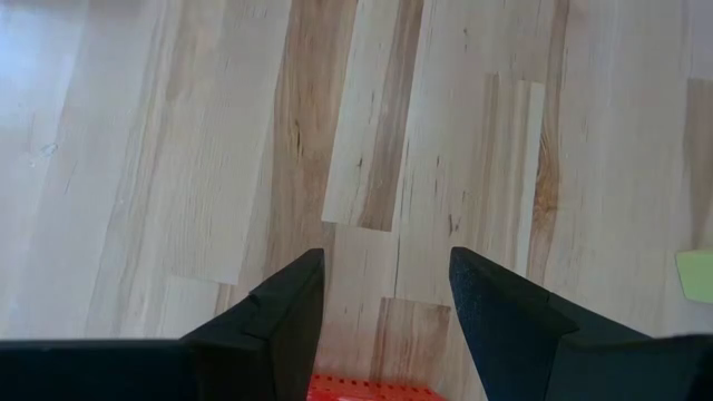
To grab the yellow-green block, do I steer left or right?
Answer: right
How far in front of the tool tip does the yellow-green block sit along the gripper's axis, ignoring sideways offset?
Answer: 3.8 inches
